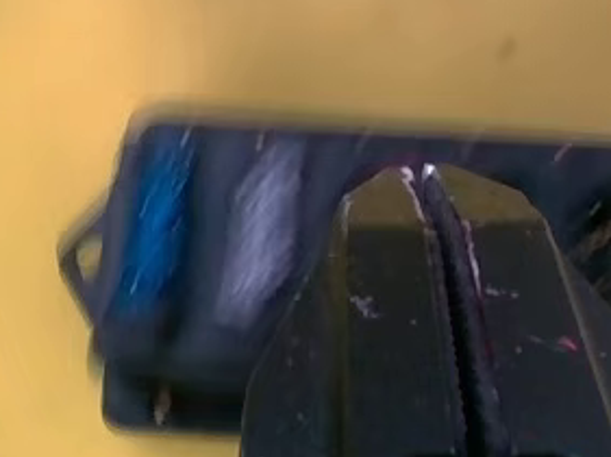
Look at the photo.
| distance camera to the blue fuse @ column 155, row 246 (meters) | 0.125 |
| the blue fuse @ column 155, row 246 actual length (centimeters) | 2.7 |
